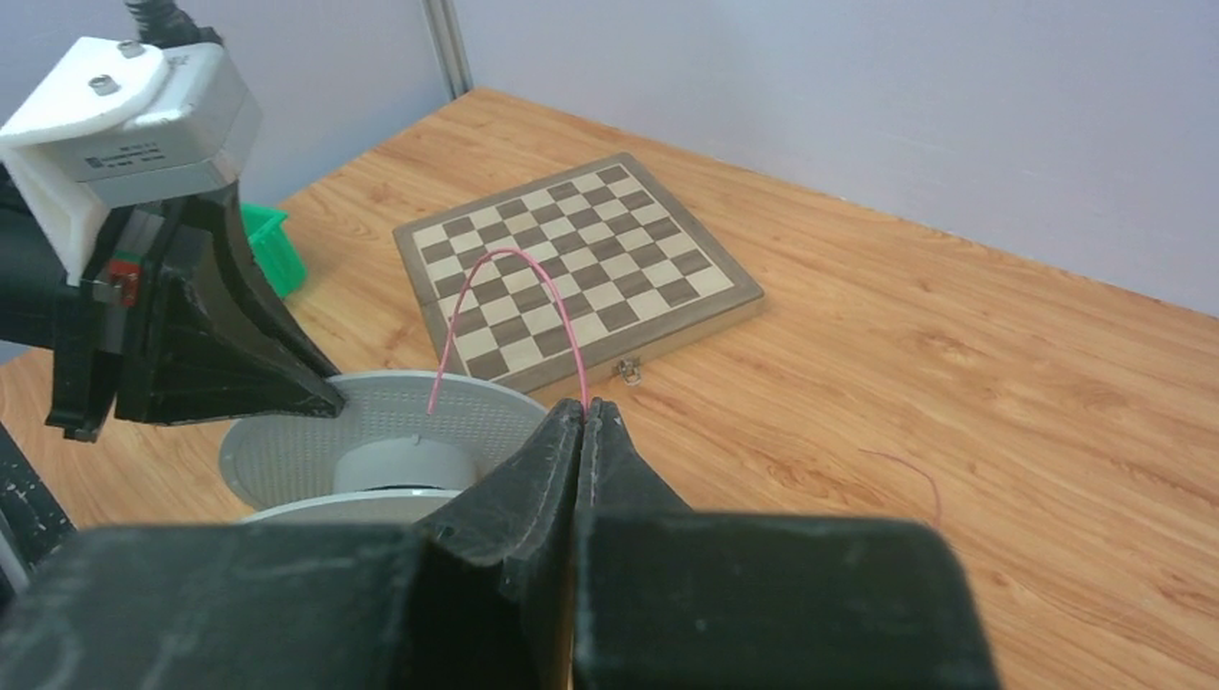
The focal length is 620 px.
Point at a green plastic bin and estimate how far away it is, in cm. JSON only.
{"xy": [281, 250], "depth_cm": 62.1}
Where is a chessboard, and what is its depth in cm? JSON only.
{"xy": [653, 286], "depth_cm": 57.3}
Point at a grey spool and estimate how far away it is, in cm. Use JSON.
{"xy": [400, 452], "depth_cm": 33.7}
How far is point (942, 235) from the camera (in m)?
0.622
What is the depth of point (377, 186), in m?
0.782
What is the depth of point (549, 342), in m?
0.538
